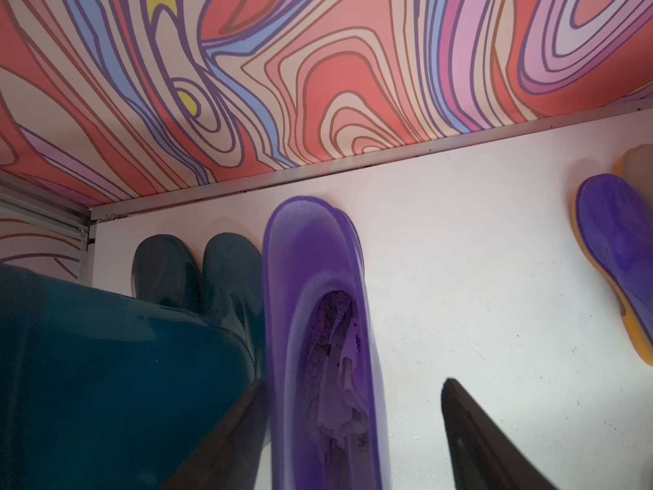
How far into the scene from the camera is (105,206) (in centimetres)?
47.5

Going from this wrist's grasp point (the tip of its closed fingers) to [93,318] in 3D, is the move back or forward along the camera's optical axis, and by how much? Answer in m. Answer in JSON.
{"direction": "forward", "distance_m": 0.064}

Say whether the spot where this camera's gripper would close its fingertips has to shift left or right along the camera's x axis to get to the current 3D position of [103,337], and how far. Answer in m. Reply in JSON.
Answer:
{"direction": "left", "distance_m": 0.129}

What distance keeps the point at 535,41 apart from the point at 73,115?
0.543 m

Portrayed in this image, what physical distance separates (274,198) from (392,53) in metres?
0.242

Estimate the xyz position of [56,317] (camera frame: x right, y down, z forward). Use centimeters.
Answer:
(-12.6, 3.2, 14.3)

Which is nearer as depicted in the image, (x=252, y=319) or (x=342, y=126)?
(x=252, y=319)

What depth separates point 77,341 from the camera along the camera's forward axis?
0.149 meters

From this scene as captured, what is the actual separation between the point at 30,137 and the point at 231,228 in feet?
0.749

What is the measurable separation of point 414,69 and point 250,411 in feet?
1.224

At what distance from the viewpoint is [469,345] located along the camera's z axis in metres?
0.338

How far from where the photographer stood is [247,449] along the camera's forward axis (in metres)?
0.083

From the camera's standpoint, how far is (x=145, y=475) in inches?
6.13

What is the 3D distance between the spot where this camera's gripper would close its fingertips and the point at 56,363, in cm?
13.8

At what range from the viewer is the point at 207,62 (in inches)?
11.48

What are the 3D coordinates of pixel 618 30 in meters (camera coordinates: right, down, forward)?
(0.372, -0.256, 0.307)

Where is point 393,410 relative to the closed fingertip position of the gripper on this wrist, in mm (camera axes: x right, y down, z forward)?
(72, 140, 235)

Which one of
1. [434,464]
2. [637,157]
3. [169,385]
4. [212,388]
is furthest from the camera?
[637,157]

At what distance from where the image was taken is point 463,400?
78 millimetres

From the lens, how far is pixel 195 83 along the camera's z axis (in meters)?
0.311

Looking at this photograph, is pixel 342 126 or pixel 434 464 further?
pixel 342 126

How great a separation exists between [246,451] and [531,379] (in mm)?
378

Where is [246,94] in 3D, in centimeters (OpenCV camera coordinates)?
(-9.1, -16.5, 33.0)

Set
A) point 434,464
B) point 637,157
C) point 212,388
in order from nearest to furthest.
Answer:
point 212,388 → point 434,464 → point 637,157

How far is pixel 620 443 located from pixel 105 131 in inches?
27.44

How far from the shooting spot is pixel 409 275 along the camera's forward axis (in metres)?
0.371

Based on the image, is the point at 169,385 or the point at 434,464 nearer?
the point at 169,385
